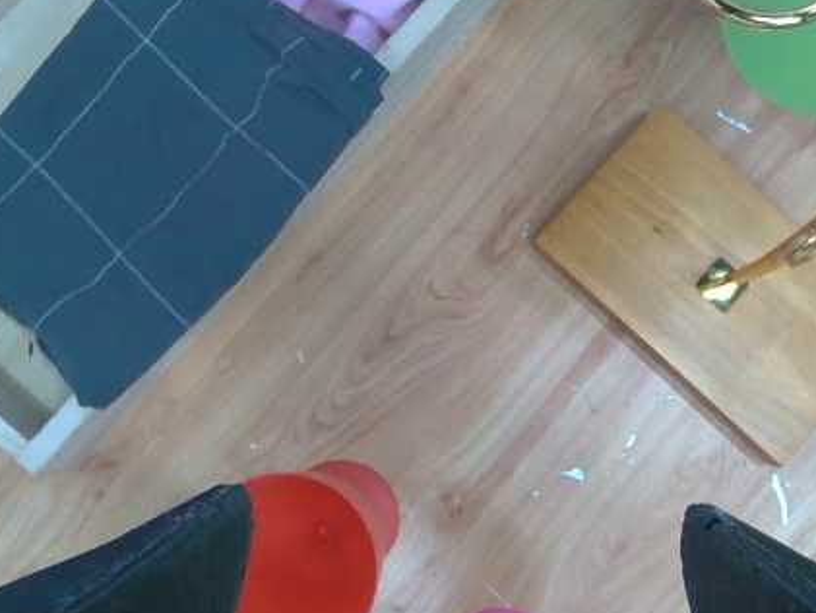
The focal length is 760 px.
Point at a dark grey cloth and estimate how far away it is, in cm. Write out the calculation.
Pixel: (165, 142)
Endpoints: (17, 318), (277, 5)
Span in pixels = √((277 − 17)² + (318 − 5)²) = 407 px
Actual span ≈ 23.2 cm
Depth = focal length × actual span ÷ span in pixels = 760 × 23.2 ÷ 407 = 43.3 cm
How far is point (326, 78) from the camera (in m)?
0.403
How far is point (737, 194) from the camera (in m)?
0.477
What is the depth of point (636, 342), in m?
0.489
